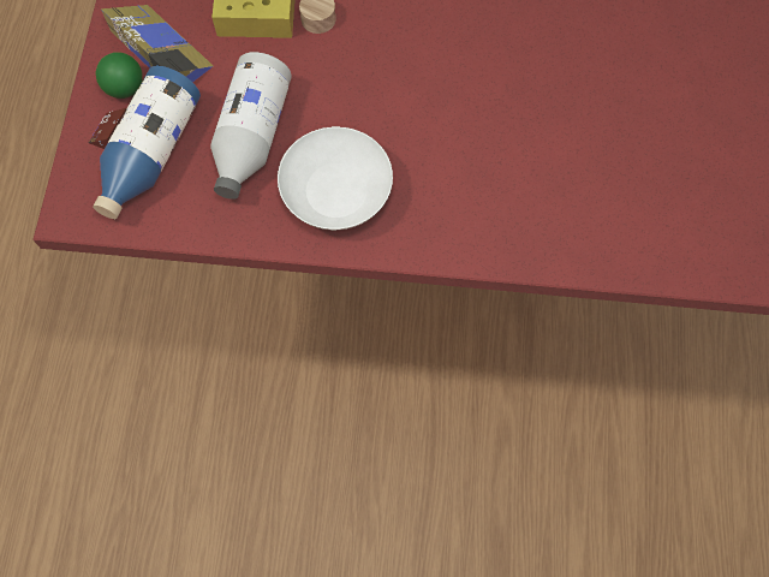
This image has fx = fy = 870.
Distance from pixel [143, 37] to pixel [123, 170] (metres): 0.207
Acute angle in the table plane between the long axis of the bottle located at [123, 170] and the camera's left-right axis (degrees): 69
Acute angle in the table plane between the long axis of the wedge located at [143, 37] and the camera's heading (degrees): 45
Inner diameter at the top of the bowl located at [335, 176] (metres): 0.134
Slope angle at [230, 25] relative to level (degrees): 90
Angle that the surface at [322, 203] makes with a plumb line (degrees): 90
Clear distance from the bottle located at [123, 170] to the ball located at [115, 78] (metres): 0.011
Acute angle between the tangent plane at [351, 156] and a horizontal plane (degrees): 38
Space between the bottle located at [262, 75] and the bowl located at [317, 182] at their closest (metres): 0.021
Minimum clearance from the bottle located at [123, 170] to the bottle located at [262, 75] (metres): 0.036
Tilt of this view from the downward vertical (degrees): 21
